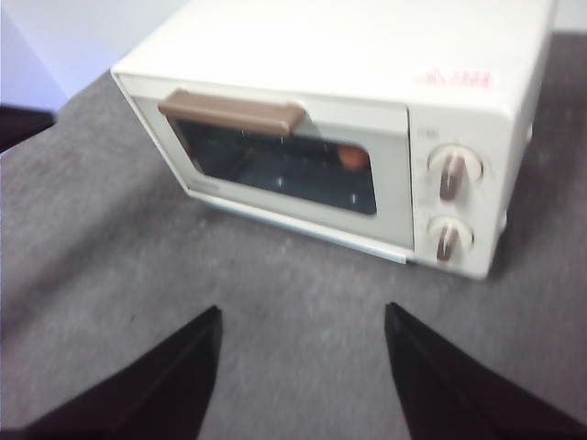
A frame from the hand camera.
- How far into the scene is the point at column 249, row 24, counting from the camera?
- From the viewpoint of this photo, the point at column 249, row 24 is 39.0 cm away.
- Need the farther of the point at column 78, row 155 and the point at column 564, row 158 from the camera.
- Measured from the camera, the farther of the point at column 78, row 155 and the point at column 564, row 158 is the point at column 78, row 155.
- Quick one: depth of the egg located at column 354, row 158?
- Seen from the camera, the egg located at column 354, row 158 lies at a depth of 36.3 cm.
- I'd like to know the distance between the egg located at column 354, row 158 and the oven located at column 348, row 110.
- As the crow flies, the egg located at column 354, row 158 to the oven located at column 348, row 110 is 7.2 cm.
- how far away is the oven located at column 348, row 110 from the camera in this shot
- Relative to the camera, the oven located at column 348, row 110 sits at a depth of 29.6 cm.
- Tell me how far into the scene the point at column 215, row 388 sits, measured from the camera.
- The camera is separated from the point at column 215, row 388 by 38.3 cm.
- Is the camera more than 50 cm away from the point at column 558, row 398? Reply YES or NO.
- NO
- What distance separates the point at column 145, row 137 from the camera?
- The distance between the lens and the point at column 145, row 137 is 68.1 cm.
